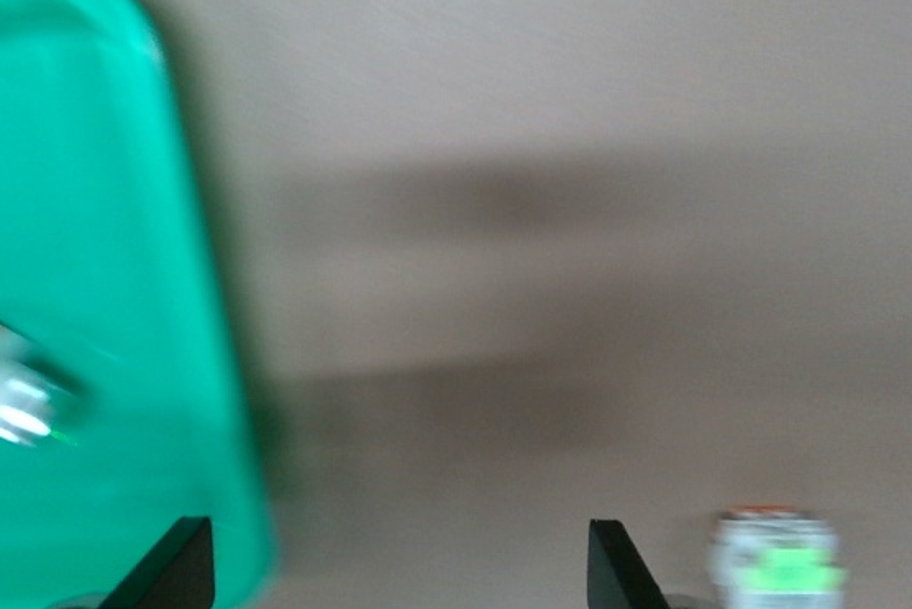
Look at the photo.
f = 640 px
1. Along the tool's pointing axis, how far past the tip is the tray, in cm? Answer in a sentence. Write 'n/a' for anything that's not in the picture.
The axial distance from the jaws to the tray is 9.6 centimeters.
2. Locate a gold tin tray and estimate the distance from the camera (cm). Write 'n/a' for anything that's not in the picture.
n/a
